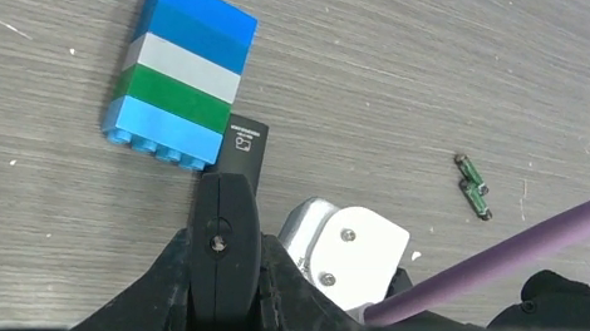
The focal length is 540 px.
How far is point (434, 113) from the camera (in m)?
0.46
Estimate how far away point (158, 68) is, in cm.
30.8
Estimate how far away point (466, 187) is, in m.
0.47
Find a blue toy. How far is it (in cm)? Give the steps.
Pixel: (195, 33)
Endpoints: (127, 53), (237, 91)
Span in pixels = √((237 − 127)² + (91 − 53)²) = 116 px
Physical span ≈ 6.8 cm
Depth = focal length × physical span ÷ span in pixels = 540 × 6.8 ÷ 116 = 31.7 cm
